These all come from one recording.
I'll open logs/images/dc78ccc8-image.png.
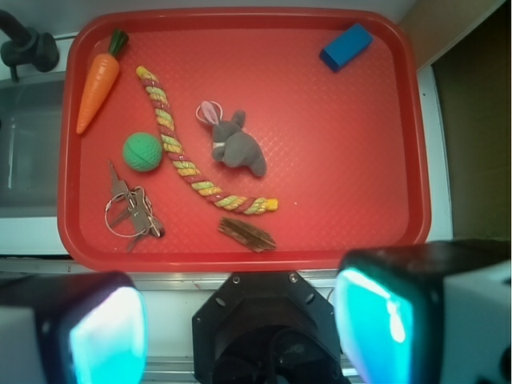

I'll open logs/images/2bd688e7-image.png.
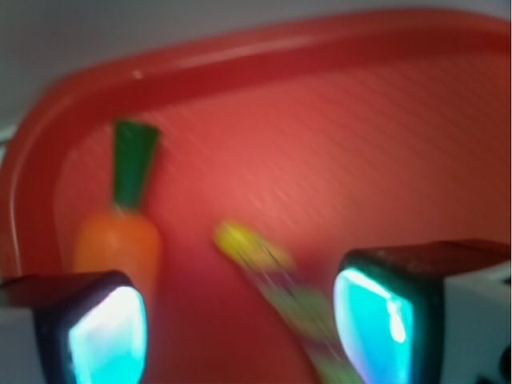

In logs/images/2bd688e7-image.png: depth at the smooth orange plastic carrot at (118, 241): 9 cm
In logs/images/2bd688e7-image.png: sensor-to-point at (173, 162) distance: 11 cm
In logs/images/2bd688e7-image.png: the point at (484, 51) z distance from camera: 12 cm
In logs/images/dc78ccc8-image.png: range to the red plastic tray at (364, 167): 30 cm
